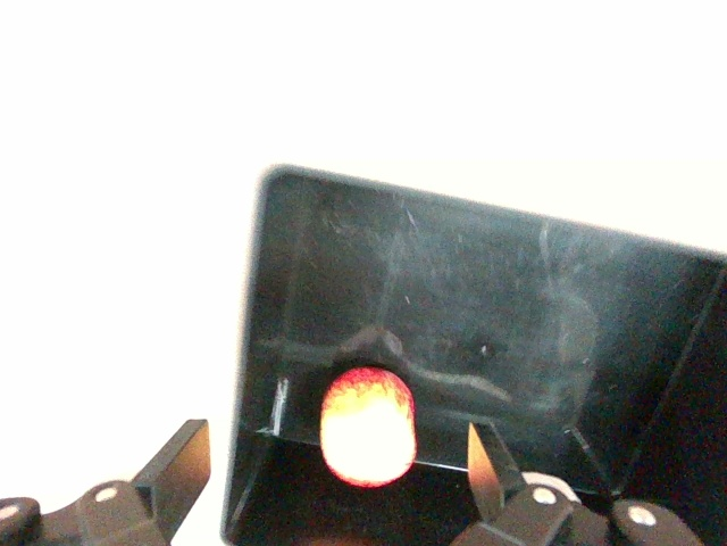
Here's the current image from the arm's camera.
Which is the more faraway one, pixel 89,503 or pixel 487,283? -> pixel 487,283
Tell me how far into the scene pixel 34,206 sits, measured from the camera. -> 30.0 centimetres
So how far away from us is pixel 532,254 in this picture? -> 29.9 centimetres
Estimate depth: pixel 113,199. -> 29.7 centimetres
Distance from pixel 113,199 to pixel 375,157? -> 18.0 centimetres
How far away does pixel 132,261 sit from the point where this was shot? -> 31.0 centimetres
